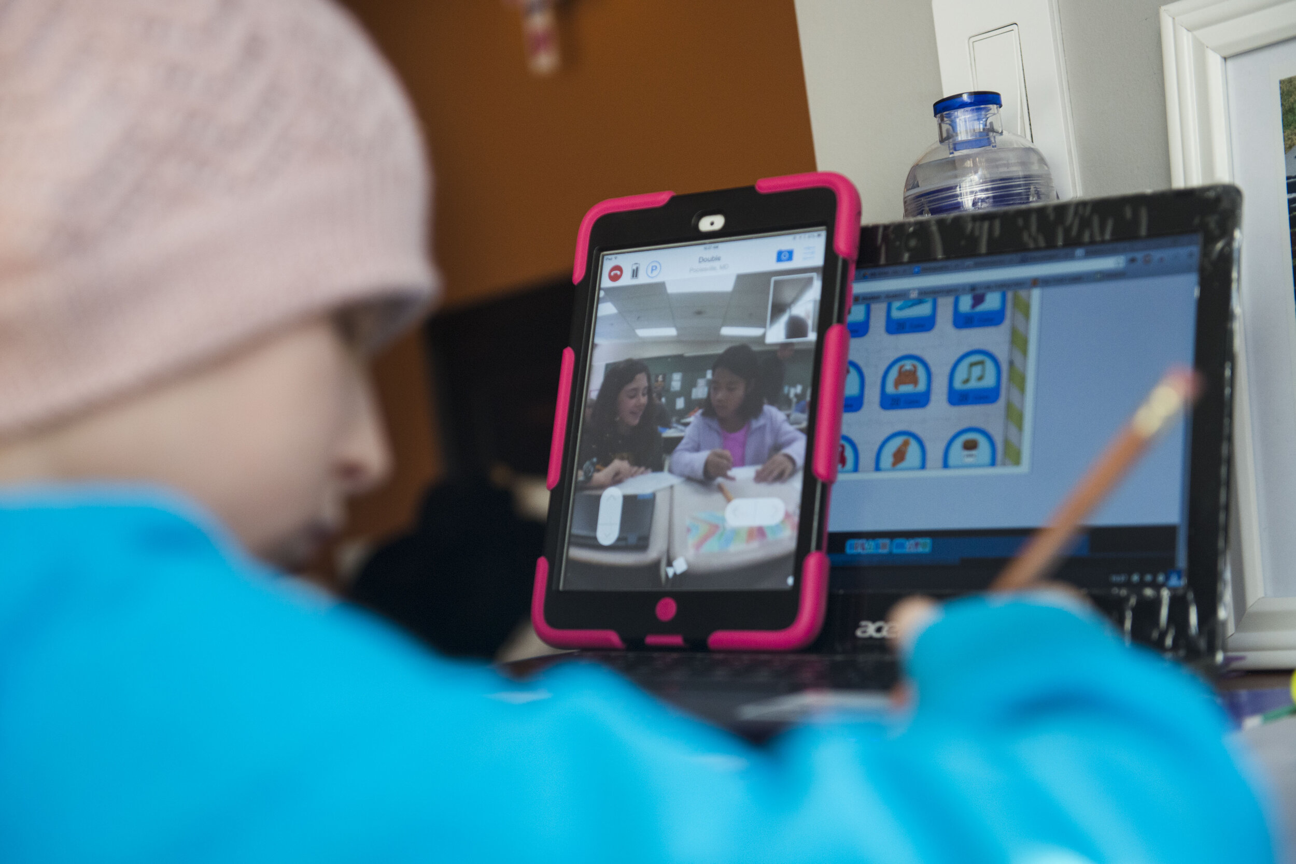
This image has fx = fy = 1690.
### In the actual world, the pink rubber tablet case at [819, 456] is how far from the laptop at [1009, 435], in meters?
0.089 m

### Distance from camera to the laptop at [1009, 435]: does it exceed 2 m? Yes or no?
no

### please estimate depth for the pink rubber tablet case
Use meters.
0.806 m

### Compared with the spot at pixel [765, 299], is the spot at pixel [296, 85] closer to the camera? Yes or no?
yes

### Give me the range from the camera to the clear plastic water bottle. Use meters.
0.854 m

